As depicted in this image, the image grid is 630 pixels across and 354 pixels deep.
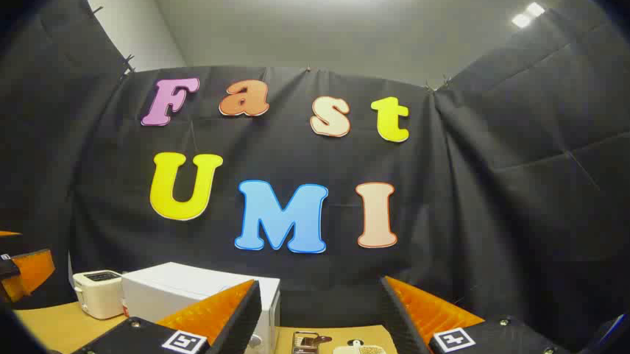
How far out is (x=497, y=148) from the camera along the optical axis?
698mm

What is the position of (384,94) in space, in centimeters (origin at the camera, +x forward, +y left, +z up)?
(115.1, -37.0, 50.4)

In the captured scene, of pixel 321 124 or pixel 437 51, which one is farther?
pixel 437 51

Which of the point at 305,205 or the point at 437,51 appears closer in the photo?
the point at 305,205

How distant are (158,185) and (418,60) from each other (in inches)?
103.59

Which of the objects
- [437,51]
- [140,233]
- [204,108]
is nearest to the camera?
[140,233]

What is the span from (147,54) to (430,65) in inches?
119.32

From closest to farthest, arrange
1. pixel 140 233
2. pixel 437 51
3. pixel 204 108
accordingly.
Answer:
pixel 140 233 < pixel 204 108 < pixel 437 51

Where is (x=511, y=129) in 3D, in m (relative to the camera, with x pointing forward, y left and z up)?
(0.625, -0.719, 0.208)

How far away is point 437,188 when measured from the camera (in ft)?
3.112

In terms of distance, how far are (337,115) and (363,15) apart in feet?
4.989

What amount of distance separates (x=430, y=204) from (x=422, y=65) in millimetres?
2096

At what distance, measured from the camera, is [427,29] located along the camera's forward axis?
162.9 centimetres

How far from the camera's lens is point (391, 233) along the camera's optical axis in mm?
906

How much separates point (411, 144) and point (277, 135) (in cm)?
62.7

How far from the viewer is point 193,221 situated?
32.38 inches

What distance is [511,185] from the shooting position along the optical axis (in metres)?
0.607

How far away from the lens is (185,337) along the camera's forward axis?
0.063 metres

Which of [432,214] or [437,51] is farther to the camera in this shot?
[437,51]

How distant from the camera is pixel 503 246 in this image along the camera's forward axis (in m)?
0.596

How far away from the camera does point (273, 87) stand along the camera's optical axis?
106.8 cm

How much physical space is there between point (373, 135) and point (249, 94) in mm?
631

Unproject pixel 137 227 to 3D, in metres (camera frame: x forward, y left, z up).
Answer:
(0.773, 0.758, -0.234)
